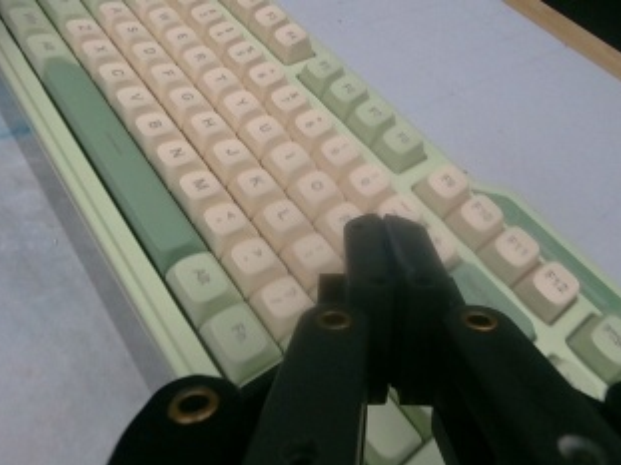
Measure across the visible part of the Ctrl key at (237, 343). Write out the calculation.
Actual span ≈ 1.7 cm
Endpoints: (216, 358), (263, 327)
Span in pixels = √((263 − 216)² + (358 − 327)²) = 56 px
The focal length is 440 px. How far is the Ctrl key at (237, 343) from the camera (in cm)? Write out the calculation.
Depth = focal length × actual span / span in pixels = 440 × 1.7 / 56 = 13.4 cm
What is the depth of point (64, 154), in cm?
17.3
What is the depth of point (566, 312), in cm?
16.3
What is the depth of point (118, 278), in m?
0.15
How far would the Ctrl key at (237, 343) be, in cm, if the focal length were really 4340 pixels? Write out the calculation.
Depth = focal length × actual span / span in pixels = 4340 × 1.7 / 56 = 131.8 cm
